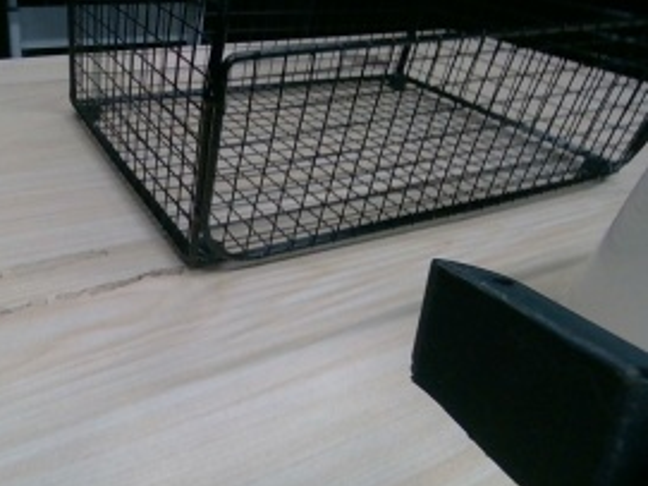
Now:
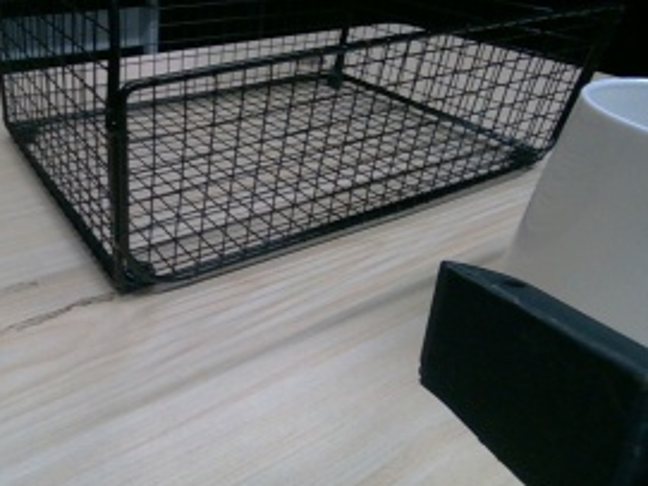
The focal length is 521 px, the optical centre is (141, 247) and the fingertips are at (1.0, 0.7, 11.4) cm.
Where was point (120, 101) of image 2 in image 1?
[222, 72]
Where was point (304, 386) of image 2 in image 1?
[374, 371]
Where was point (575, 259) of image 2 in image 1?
out of view
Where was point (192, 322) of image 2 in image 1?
[262, 300]
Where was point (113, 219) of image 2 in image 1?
[195, 192]
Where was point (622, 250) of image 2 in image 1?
out of view
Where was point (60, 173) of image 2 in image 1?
[129, 150]
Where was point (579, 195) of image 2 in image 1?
out of view
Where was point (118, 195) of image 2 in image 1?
[204, 168]
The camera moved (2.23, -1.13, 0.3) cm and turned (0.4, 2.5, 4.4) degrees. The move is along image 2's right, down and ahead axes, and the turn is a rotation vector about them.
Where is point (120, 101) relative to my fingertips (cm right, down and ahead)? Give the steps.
Same point in image 1: (222, 72)
Lens distortion: small
Corrected for the turn = (222, 72) rotated by (-0.4, -2.5, -4.4) degrees = (185, 72)
Disparity in x = 185 - 120 = 65 px
Pixels from centre = 185 - 141 = 44 px
Depth = (focal length * move right - pixels from centre * move ahead) / disparity = (521 * 2.23 - 44 * 0.3) / 65 = (1161.83 - 13.2) / 65 = 1148.63 / 65 = 17.7 cm
Right of the camera = (x - centre x) * depth / focal length = (120 - 141) * 17.7 / 521 = -0.7 cm
Down from the camera = (y - centre y) * depth / focal length = (101 - 247) * 17.7 / 521 = -5.0 cm
From the fingertips = (right, down, depth) - fingertips = (-0.7, -5.0, 17.7) - (1.0, 0.7, 11.4) = (-1.7, -5.7, 6.3) cm
Between the fingers? no
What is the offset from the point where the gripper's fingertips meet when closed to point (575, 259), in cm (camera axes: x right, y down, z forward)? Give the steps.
Same point in image 1: out of view, so can't triangulate
Depth by eye: about 16.8 cm
Right of the camera: about 14.2 cm
Down from the camera: about 0.4 cm
From the fingertips = (right, down, depth) - fingertips = (14.2, 0.4, 16.8) - (1.0, 0.7, 11.4) = (13.2, -0.3, 5.4) cm
Between the fingers? no
